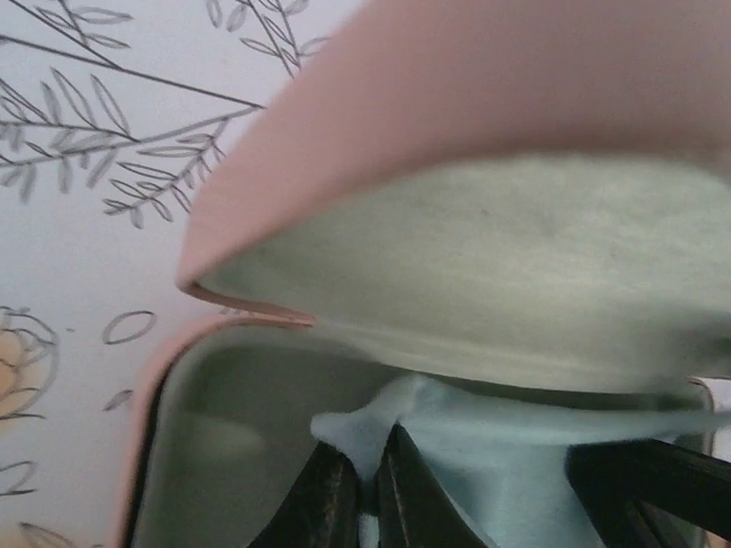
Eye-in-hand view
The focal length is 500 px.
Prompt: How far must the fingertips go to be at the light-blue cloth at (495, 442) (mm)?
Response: That's about 40 mm.

